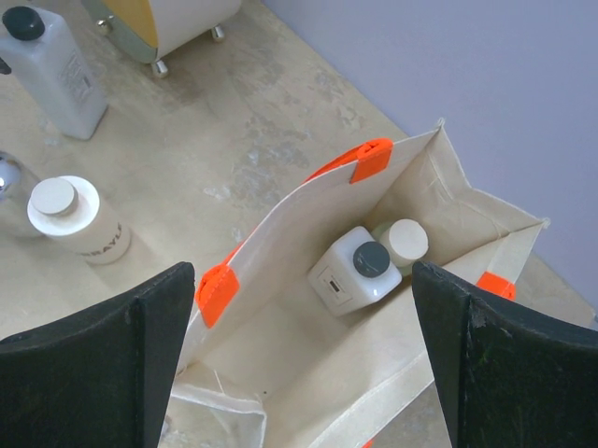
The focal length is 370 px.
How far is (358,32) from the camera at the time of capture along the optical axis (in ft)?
1.942

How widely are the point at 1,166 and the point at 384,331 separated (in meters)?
0.432

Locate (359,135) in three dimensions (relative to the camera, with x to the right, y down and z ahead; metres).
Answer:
(0.093, -0.160, 0.632)

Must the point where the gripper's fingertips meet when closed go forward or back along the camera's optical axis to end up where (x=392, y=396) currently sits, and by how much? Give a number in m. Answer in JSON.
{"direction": "forward", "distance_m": 0.124}

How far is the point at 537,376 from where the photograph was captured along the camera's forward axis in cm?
7.0

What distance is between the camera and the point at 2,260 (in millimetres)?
470

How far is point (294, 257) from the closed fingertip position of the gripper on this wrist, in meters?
0.300

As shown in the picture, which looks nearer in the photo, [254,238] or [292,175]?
[254,238]

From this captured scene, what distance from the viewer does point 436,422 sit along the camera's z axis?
49.6 centimetres

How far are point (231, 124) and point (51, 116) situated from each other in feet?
0.814

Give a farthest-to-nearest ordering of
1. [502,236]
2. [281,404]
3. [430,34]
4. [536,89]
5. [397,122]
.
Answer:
[397,122]
[430,34]
[536,89]
[281,404]
[502,236]

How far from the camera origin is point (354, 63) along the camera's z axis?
2.091 ft

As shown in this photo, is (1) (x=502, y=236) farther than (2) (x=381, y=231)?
No

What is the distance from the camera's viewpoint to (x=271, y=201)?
1.851ft

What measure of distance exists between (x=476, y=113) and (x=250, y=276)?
1.371 ft

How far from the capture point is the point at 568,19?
388mm

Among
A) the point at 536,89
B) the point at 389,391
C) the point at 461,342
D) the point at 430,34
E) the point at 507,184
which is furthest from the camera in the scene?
the point at 507,184

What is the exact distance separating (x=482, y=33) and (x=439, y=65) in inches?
3.01

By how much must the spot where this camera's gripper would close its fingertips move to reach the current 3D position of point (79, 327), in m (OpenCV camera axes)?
(-0.050, 0.007, -0.067)

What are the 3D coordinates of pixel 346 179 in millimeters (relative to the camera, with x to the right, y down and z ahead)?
(36, -44, 325)

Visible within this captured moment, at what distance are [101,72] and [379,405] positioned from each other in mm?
631

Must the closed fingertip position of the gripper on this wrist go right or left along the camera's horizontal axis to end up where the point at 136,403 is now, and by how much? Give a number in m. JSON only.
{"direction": "left", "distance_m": 0.045}

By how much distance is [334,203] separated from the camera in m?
0.367

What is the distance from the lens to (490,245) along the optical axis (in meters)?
0.355

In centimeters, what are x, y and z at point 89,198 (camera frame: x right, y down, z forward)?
(-23.0, -3.2, 38.6)

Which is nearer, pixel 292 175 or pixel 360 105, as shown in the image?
pixel 292 175

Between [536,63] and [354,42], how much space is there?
28.5cm
